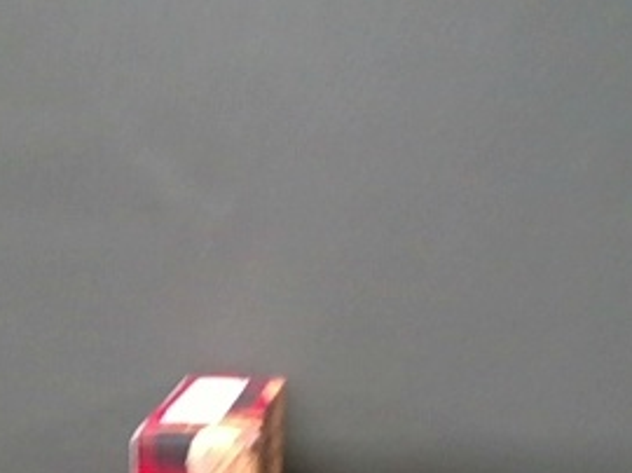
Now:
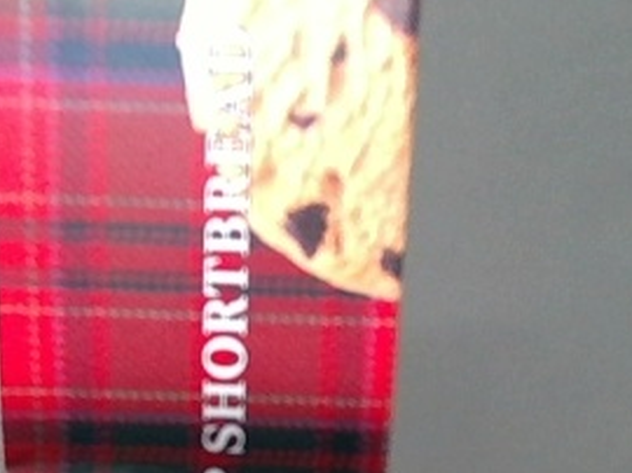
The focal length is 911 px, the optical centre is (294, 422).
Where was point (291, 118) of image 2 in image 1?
moved
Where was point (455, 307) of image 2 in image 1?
[452, 287]
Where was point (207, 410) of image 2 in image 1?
moved
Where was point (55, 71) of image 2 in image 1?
moved
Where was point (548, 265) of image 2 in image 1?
[566, 247]
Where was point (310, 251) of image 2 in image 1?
moved
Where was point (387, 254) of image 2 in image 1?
moved
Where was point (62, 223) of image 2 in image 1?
moved
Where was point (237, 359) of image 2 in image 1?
moved
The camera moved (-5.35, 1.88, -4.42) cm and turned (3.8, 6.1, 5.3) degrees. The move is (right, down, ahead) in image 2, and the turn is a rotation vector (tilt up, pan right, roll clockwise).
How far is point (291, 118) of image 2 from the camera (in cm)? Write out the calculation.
Match in image 1: it moved, so can't triangulate
Estimated depth ≈ 7.8 cm
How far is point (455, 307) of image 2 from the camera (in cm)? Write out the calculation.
Match in image 1: (452, 287)
Lens distortion: small
Without the rotation = (452, 287) rotated by (-3.8, -6.1, -5.3) degrees = (343, 340)
Shift in x = 343 - 455 = -112 px
Pixels from centre = 343 - 294 = 49 px
Depth = (focal length × move right - pixels from centre × move ahead) / shift = (911 × (-5.35) - 49 × (-4.42)) / (-112) = (-4873.85 - (-216.58)) / (-112) = -4657.27 / (-112) = 41.6 cm
